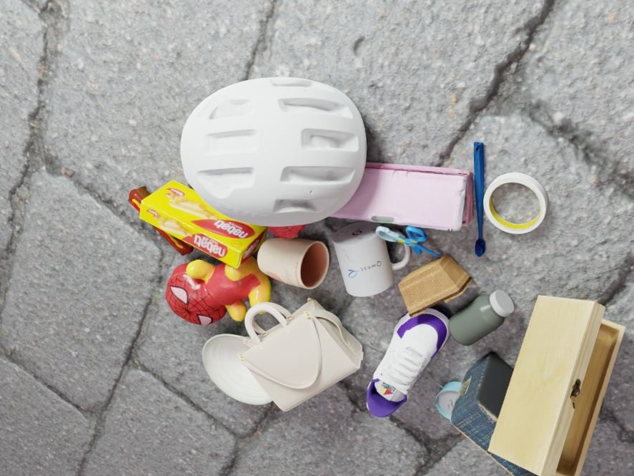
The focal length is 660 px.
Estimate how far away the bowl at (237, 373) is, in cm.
132.2
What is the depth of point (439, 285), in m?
1.050
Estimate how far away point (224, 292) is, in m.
1.173
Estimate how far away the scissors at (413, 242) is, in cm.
104.1
